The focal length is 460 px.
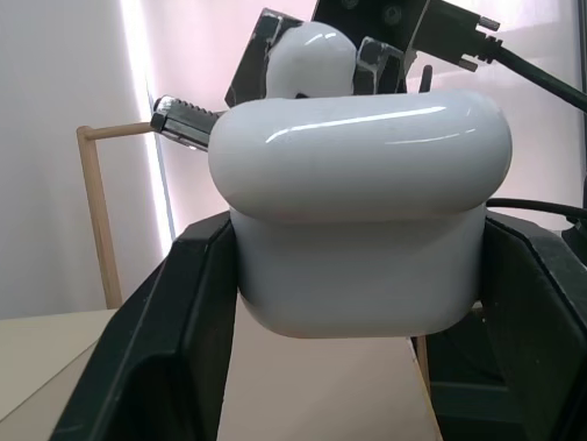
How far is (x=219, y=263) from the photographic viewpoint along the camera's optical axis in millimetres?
83

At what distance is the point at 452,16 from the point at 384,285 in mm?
132

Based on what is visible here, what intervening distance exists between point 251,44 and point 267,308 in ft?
0.322

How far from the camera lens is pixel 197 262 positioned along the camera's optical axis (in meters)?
0.078

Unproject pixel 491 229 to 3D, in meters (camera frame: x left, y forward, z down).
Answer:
(-0.038, 0.087, 0.002)

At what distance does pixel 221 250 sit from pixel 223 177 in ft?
0.048

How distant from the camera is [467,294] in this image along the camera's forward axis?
8.9 centimetres

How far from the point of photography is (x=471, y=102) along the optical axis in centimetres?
7.6

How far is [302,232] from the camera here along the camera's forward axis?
0.088 meters

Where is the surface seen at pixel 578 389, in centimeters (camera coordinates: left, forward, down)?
(-4.0, 6.3, 2.4)

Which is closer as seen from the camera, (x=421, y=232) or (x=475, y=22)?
(x=421, y=232)

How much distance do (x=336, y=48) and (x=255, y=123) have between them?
0.181 ft

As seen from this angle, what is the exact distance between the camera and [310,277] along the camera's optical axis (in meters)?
0.091

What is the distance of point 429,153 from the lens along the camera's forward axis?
0.239 feet

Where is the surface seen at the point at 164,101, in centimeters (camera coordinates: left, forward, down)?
(4.2, 14.8, -3.8)

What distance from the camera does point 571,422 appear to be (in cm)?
6.5

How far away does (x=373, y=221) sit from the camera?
0.086m

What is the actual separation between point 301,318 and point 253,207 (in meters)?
0.027

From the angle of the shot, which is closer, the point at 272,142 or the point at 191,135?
the point at 272,142

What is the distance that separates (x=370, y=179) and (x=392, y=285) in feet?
0.083

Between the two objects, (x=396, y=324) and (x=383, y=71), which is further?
(x=383, y=71)
